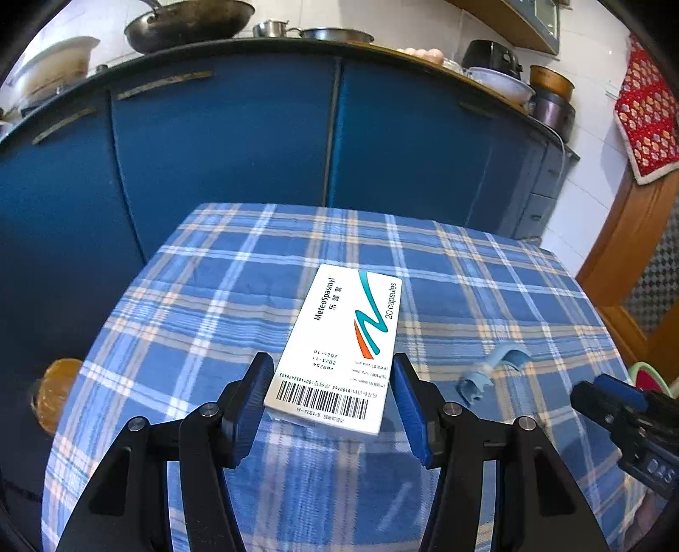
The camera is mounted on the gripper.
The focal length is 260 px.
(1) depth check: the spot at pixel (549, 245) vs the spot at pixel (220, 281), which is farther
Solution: the spot at pixel (549, 245)
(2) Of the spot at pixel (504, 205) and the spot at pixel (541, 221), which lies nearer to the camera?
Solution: the spot at pixel (504, 205)
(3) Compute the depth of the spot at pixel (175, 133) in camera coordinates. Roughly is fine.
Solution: approx. 30 centimetres
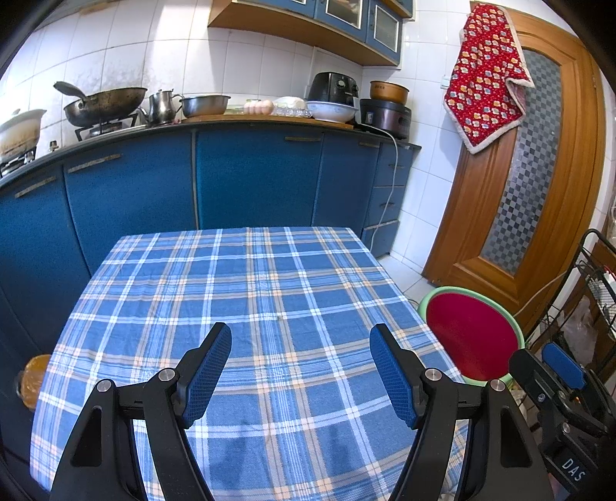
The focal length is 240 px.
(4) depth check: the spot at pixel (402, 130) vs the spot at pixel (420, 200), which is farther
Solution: the spot at pixel (420, 200)
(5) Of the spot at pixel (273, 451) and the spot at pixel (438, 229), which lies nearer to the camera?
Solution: the spot at pixel (273, 451)
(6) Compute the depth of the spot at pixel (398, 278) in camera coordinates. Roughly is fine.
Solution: approx. 140 centimetres
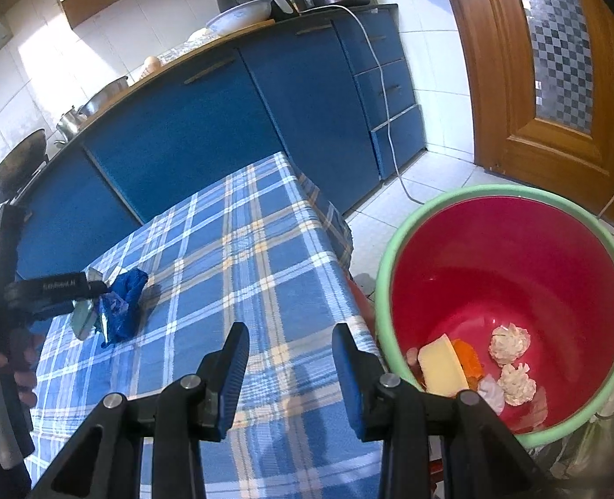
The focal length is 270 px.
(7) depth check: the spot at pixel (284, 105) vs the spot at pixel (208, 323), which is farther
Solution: the spot at pixel (284, 105)
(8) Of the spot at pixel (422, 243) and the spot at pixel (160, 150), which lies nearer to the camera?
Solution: the spot at pixel (422, 243)
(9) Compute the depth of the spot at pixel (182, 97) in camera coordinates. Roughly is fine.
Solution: approx. 55 centimetres
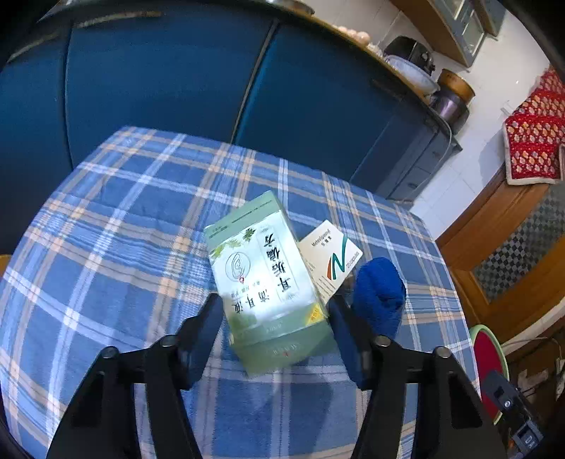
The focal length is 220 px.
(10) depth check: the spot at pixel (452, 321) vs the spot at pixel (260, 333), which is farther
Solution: the spot at pixel (452, 321)
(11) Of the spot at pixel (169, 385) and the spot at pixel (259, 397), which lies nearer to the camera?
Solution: the spot at pixel (169, 385)
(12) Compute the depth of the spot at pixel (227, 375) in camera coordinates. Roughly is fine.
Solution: approx. 12 centimetres
